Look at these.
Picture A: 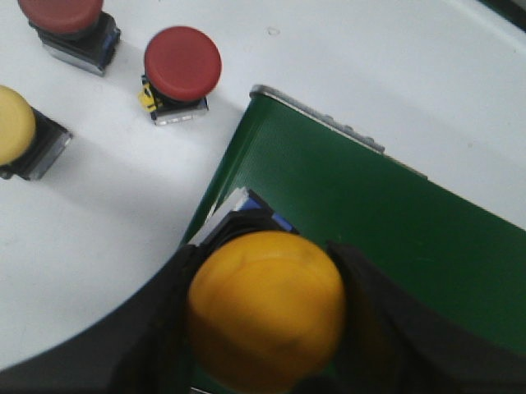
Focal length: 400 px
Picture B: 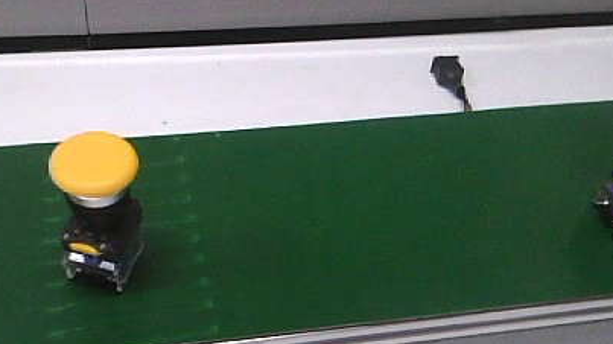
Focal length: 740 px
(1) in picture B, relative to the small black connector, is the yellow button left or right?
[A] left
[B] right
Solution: A
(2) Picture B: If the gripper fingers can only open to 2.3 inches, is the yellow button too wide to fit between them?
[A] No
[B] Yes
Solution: A
